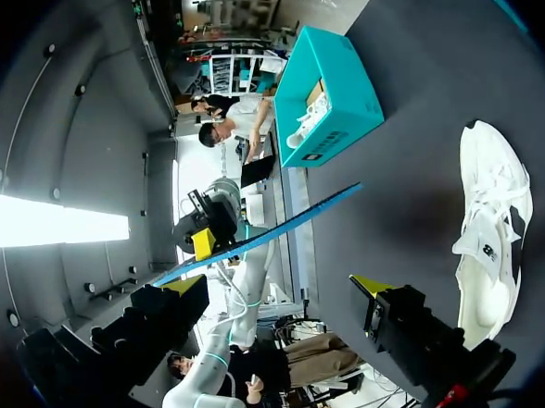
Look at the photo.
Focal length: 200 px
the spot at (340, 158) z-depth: 54.3 centimeters
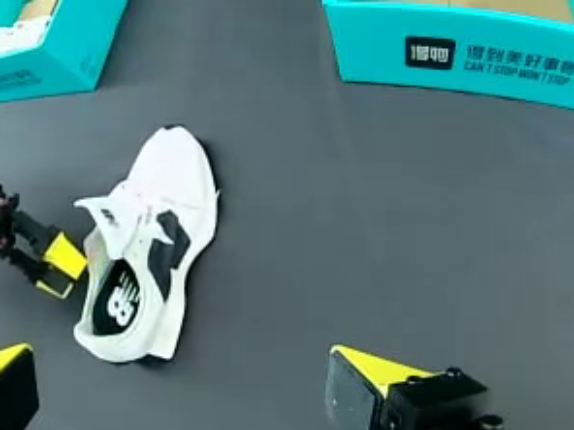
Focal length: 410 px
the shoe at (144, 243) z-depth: 40.0 centimeters
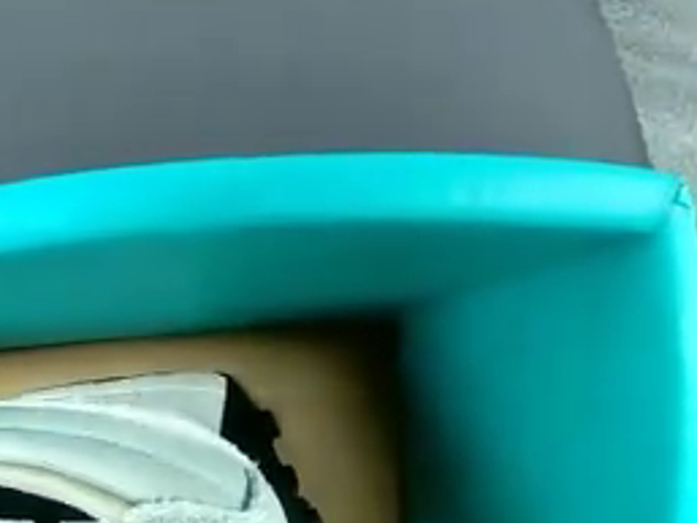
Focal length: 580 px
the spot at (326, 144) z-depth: 21.3 centimeters
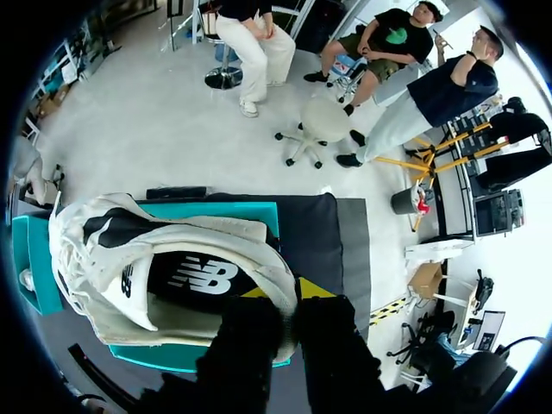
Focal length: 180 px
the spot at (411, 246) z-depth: 153.6 centimeters
